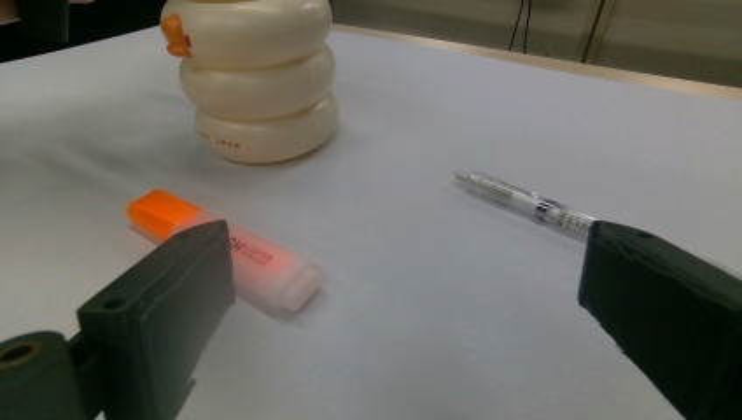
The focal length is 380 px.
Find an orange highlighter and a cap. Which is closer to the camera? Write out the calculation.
Orange highlighter: at (277, 277), depth ≈ 16.3 cm
Cap: at (161, 212), depth ≈ 19.7 cm
Depths: 16.3 < 19.7
Answer: orange highlighter
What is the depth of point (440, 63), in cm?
39.9
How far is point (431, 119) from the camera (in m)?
0.302
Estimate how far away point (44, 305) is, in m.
0.172
